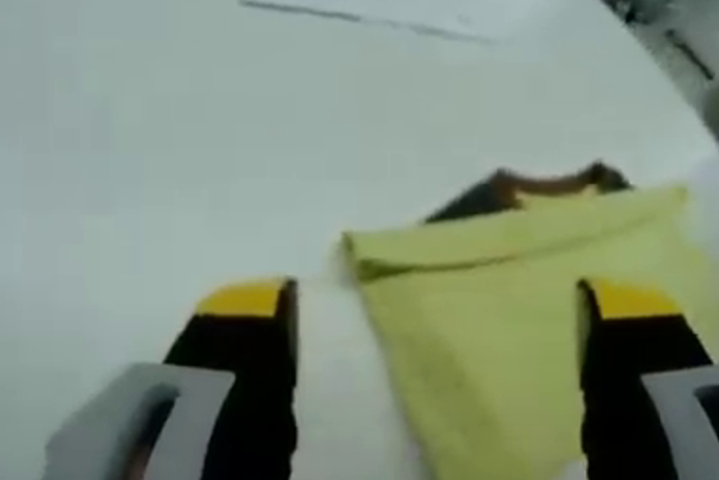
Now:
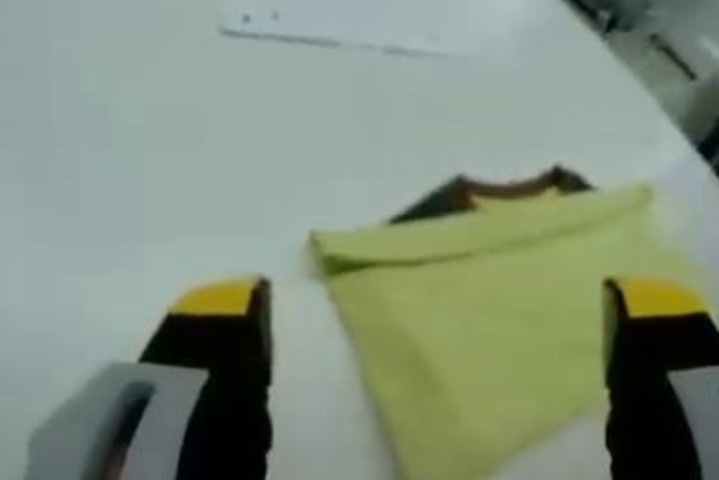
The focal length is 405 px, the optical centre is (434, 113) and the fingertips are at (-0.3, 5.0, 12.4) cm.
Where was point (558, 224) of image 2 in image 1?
[602, 225]
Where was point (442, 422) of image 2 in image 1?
[481, 435]
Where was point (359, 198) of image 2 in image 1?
[393, 192]
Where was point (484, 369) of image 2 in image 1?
[526, 380]
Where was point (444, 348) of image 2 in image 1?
[485, 359]
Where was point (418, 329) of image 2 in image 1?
[458, 339]
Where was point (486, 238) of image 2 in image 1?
[527, 239]
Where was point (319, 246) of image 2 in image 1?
[354, 248]
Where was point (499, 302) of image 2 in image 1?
[542, 310]
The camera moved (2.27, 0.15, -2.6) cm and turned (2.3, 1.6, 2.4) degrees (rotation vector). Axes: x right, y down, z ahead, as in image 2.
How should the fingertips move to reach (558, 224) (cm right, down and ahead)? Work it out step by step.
Match in image 1: (602, 225)
Lens distortion: too large to triangulate
Depth by eye ≈ 33.9 cm
Right of the camera ≈ 11.1 cm
Down from the camera ≈ 9.9 cm
From the fingertips = (right, down, depth) - fingertips = (11.1, 9.9, 33.9) - (-0.3, 5.0, 12.4) = (11.4, 4.9, 21.5) cm
Between the fingers? no
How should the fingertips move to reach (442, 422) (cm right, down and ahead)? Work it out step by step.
Match in image 1: (481, 435)
Lens distortion: too large to triangulate
Depth by eye ≈ 18.4 cm
Right of the camera ≈ 0.5 cm
Down from the camera ≈ 17.9 cm
From the fingertips = (right, down, depth) - fingertips = (0.5, 17.9, 18.4) - (-0.3, 5.0, 12.4) = (0.8, 12.9, 6.0) cm
Between the fingers? no
